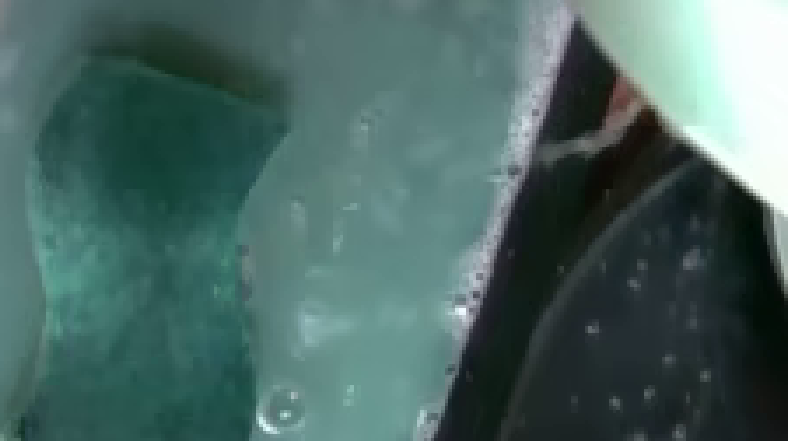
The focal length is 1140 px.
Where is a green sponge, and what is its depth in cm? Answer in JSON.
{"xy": [148, 274], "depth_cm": 31.7}
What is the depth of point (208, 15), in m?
0.347
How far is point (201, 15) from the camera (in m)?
0.347
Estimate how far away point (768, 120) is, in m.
0.180
